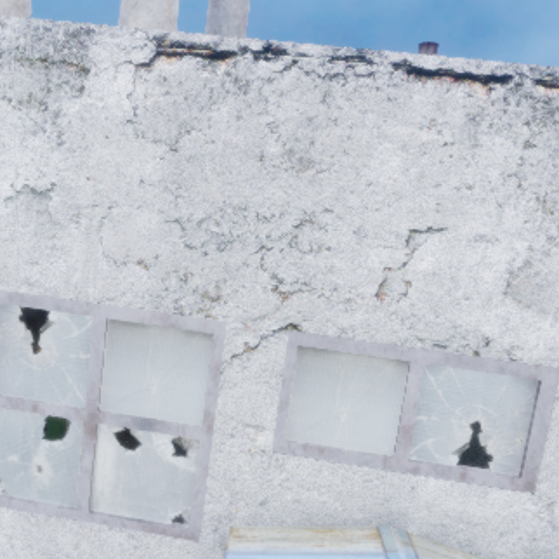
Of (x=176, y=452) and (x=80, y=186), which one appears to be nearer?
(x=80, y=186)

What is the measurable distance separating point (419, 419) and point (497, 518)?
10.9 m

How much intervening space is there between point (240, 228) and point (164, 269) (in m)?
0.91

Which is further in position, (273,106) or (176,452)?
(176,452)

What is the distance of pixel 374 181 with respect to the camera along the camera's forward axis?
564 cm

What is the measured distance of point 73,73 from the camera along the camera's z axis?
18.4 feet

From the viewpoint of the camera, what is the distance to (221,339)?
5.80m

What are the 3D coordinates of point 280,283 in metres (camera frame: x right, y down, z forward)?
(-0.01, 0.06, 5.72)

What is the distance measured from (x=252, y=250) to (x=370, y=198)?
1273 mm

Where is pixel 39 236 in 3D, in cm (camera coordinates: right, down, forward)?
(-256, -45, 571)

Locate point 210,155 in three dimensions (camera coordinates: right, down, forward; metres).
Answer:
(-0.71, -1.24, 5.64)

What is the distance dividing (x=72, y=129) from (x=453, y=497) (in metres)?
5.49

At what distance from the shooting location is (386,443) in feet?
42.0

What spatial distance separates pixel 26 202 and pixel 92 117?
1131 millimetres

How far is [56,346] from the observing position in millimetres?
13531

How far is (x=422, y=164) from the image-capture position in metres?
5.63

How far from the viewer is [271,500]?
5.88m

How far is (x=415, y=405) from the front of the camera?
229 inches

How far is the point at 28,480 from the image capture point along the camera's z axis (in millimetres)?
11766

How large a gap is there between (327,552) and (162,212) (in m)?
3.76
